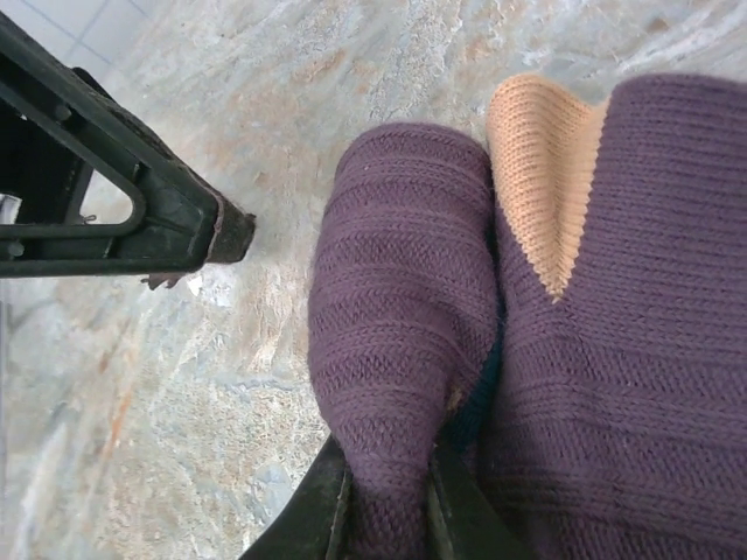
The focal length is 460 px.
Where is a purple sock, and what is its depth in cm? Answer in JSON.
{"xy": [403, 303], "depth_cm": 8.3}
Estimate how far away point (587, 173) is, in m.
0.085
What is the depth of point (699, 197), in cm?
7.3
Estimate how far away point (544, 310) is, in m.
0.084
